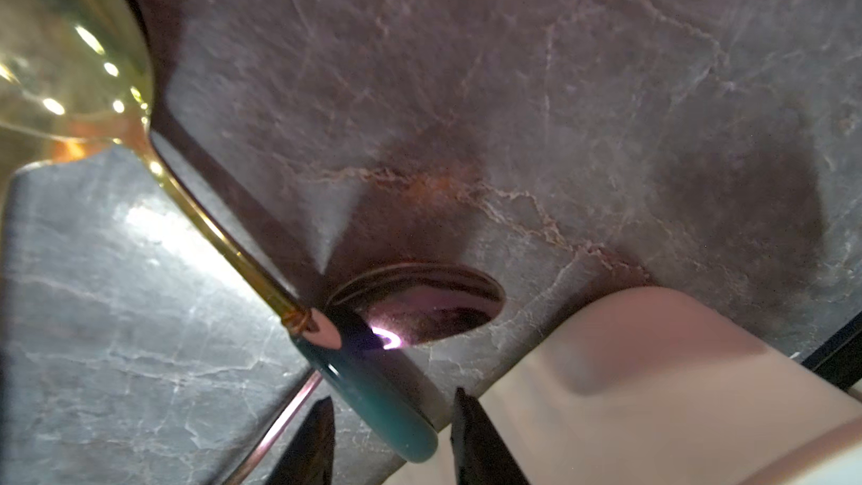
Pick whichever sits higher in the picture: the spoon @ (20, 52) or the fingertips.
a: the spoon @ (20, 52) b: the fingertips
a: the spoon @ (20, 52)
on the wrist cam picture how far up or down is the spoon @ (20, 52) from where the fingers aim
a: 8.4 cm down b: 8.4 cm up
b: 8.4 cm up
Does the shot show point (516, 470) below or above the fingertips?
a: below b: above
a: below
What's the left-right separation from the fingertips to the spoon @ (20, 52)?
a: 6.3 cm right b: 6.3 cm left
b: 6.3 cm left
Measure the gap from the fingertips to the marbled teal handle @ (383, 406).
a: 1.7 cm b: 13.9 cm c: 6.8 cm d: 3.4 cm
a: 1.7 cm
